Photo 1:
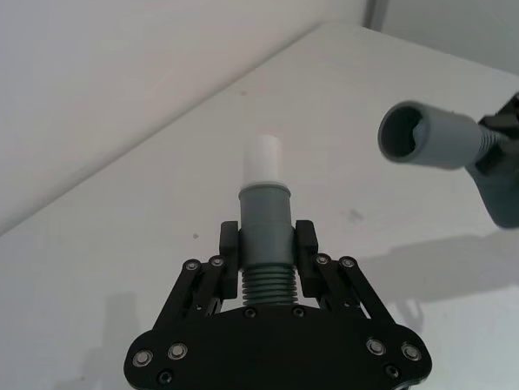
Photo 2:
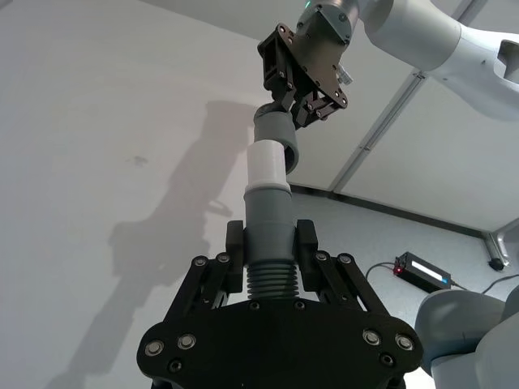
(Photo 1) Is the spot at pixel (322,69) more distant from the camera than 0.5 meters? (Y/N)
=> Y.
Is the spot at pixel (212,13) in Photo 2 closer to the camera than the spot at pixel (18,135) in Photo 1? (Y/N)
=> N.
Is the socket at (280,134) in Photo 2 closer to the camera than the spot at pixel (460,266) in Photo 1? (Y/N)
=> Y.
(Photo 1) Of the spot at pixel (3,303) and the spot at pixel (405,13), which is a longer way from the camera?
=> The spot at pixel (405,13).
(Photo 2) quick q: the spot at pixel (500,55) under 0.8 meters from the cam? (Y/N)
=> Y.
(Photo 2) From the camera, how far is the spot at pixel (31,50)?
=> 0.496 meters.
